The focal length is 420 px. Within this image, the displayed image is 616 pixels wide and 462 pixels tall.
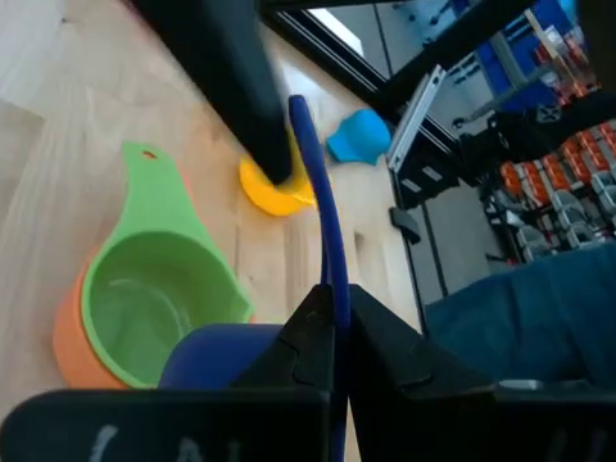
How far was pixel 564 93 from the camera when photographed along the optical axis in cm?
321.9

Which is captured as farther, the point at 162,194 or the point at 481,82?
the point at 481,82

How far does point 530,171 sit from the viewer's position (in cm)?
348.8

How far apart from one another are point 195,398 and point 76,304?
15.9 cm

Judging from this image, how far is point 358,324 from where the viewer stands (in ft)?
0.27

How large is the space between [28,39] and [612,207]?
3514 millimetres

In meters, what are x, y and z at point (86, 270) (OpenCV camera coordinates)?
(-0.093, 0.016, 0.171)

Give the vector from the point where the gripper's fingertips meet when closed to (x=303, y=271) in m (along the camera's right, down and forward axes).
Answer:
(-0.011, 0.014, 0.239)

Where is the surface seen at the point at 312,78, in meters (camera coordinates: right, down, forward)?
(0.005, -0.191, 0.523)

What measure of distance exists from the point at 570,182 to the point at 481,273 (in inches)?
43.79

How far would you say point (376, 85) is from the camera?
0.61m

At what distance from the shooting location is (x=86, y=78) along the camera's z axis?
280mm

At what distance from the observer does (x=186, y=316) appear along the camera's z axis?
0.23 meters

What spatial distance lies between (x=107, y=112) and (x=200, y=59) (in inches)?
9.70

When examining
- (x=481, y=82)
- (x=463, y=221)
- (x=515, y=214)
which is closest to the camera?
(x=463, y=221)

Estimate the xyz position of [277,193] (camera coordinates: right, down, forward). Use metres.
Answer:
(-0.024, -0.030, 0.326)

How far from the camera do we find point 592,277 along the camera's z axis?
26.91 inches

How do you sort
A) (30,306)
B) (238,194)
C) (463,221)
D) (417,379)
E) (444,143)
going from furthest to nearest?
1. (463,221)
2. (444,143)
3. (238,194)
4. (30,306)
5. (417,379)

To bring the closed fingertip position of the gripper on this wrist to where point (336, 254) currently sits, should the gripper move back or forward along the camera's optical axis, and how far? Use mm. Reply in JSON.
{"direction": "back", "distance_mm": 23}

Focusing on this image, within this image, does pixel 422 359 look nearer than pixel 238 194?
Yes

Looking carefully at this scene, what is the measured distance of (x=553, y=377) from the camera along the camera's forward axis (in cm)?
66.3

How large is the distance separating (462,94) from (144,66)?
155.42 inches

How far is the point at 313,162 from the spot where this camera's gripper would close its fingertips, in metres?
0.04

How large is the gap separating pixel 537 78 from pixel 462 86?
0.66m

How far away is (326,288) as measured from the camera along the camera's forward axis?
0.333 feet

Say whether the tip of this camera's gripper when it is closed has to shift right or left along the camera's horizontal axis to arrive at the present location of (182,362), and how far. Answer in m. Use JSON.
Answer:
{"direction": "left", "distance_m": 0.042}

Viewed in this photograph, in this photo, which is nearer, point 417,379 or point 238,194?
point 417,379
